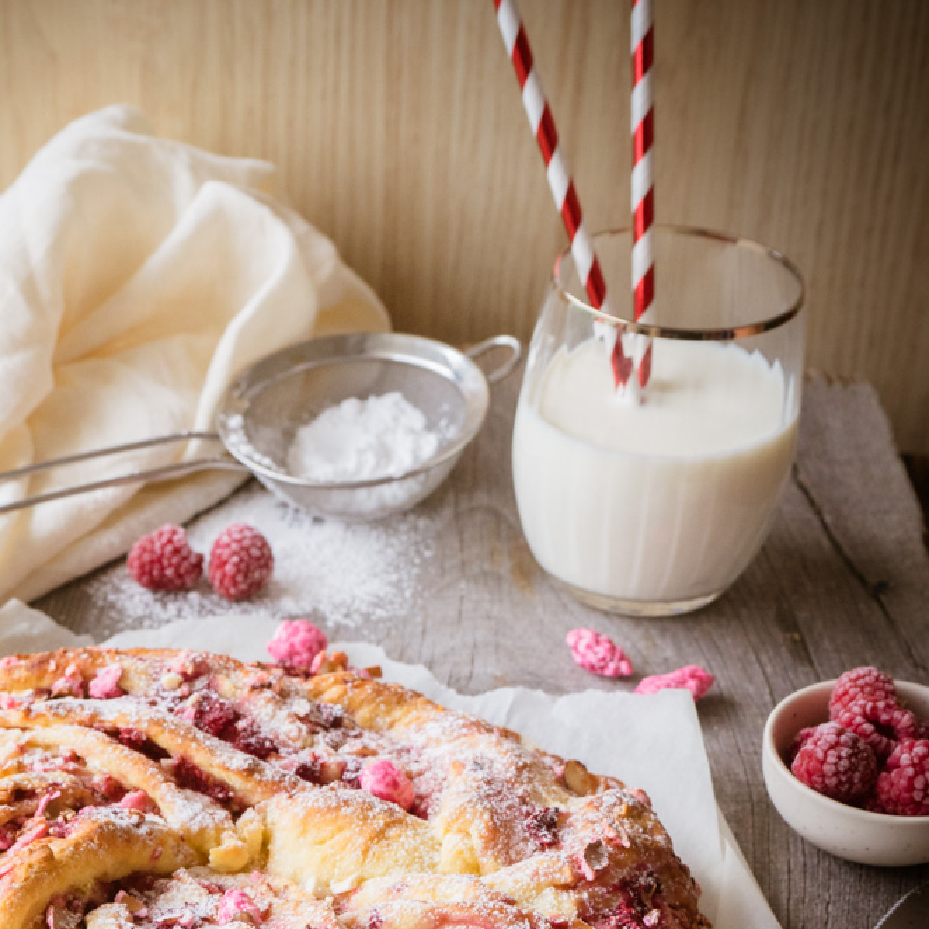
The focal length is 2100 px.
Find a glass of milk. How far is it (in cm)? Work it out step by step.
Position in the image: (668, 434)
Edges: (602, 608), (716, 232)
Span in the image = sqrt((716 - 602)^2 + (608 - 232)^2) = 393 px
True span ≈ 11.7 cm
Depth = focal length * true span / span in the image = 2100 * 11.7 / 393 = 62.5 cm
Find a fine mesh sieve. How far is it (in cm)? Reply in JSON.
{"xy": [278, 420], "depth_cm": 72.2}
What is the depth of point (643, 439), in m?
0.617
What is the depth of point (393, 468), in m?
0.700
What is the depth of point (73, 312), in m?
0.734
